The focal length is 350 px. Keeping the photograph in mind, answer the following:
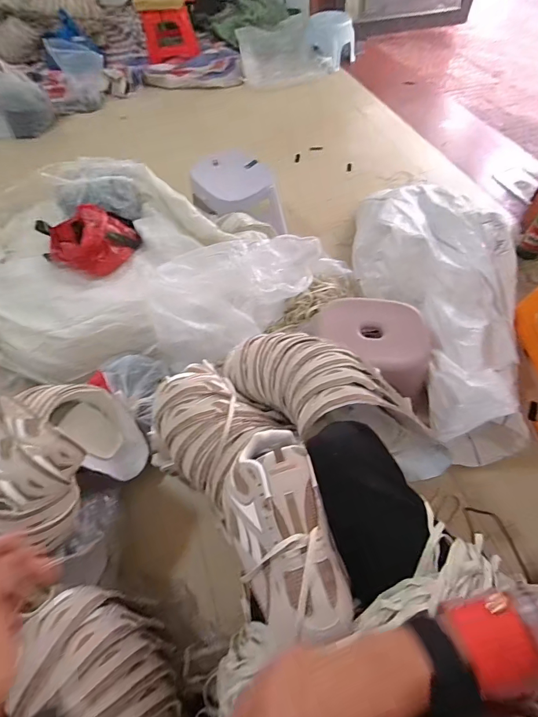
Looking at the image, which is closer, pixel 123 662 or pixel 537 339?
pixel 123 662

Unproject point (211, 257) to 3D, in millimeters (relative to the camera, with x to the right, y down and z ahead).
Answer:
(-140, -253, 857)

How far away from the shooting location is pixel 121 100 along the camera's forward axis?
1.980 metres

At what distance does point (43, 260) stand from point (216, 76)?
173.6cm

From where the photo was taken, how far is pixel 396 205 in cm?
105.5

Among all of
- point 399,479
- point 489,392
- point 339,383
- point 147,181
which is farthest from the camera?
point 147,181

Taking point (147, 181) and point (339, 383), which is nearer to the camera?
point (339, 383)

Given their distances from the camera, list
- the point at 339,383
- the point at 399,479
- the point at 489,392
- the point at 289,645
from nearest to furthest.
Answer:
the point at 289,645, the point at 399,479, the point at 339,383, the point at 489,392

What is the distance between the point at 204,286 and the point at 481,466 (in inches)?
31.33

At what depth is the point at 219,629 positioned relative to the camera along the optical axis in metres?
0.755

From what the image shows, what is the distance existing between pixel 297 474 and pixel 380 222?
2.799 feet

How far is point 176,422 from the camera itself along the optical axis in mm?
636

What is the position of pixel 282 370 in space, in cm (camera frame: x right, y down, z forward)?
(2.6, 2.0, 63.2)

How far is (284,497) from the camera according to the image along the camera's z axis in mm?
428

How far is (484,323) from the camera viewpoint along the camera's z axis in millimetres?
845

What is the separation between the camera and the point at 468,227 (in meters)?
0.932

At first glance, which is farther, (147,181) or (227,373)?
(147,181)

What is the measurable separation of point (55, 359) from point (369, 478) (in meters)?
0.858

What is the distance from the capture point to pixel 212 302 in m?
0.832

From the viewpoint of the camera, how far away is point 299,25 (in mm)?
1961

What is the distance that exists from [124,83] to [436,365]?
7.584ft

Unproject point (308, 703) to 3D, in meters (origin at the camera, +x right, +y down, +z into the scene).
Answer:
(0.030, 0.245, 0.260)

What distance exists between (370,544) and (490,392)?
1.367 feet
